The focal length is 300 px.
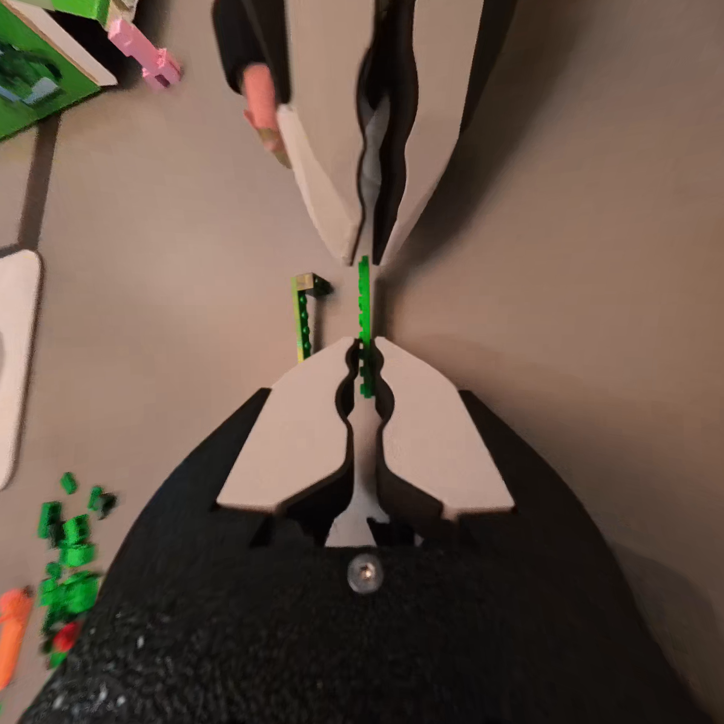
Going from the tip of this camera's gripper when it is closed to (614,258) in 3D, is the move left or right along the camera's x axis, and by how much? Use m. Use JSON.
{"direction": "right", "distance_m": 0.099}

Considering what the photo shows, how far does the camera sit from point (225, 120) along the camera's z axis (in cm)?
21.8

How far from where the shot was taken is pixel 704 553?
98mm

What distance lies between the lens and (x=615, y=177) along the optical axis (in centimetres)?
12.3

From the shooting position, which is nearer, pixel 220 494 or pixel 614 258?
pixel 220 494

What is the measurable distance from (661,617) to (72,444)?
35.5 centimetres

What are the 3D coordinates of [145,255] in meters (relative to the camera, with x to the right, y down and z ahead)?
(-0.166, -0.082, 0.233)

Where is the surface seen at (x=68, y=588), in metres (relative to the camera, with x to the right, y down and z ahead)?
(-0.195, 0.151, 0.202)

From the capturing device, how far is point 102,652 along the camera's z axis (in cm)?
4.4

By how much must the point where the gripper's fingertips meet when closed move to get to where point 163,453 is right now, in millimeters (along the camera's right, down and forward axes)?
(-131, 69, 55)

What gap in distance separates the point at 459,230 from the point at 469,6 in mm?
71

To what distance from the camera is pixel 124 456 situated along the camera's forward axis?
213 millimetres

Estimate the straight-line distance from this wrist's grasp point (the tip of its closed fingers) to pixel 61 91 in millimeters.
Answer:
404

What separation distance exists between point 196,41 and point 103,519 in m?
0.37

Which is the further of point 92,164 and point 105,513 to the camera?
point 92,164

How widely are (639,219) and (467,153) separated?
78 millimetres

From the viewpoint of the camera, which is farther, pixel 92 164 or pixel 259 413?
pixel 92 164

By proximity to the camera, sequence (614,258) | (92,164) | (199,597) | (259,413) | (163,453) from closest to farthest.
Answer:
(199,597) → (259,413) → (614,258) → (163,453) → (92,164)

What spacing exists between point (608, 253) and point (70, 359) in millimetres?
369

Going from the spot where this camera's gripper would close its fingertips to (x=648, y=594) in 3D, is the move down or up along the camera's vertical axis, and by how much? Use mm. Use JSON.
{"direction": "down", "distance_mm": 88}

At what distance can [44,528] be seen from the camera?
224 mm

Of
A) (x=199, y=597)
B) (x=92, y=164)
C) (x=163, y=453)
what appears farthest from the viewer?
(x=92, y=164)

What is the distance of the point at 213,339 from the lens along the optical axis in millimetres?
196

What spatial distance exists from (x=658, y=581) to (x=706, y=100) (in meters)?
0.18

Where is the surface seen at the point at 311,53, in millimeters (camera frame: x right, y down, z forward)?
(-15, -90, 88)

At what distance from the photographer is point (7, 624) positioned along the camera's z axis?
227 millimetres

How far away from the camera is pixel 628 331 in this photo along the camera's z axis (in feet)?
0.38
